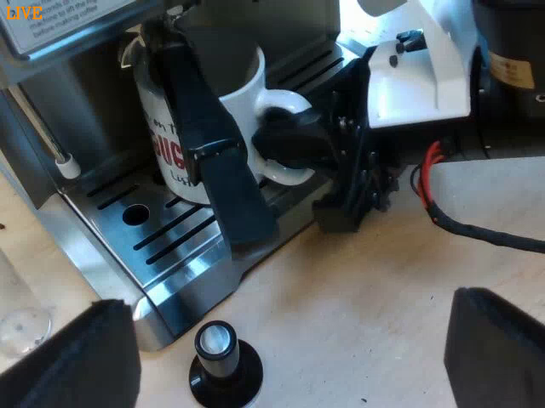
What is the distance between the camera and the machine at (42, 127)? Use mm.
322 millimeters.
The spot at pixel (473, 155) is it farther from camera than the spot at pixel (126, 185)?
No.
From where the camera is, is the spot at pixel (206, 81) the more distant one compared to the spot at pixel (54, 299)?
No.
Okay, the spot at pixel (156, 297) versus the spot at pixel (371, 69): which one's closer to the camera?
The spot at pixel (371, 69).
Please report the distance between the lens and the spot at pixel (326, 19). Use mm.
471 millimeters.
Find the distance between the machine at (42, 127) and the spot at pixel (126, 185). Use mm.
79 millimeters.
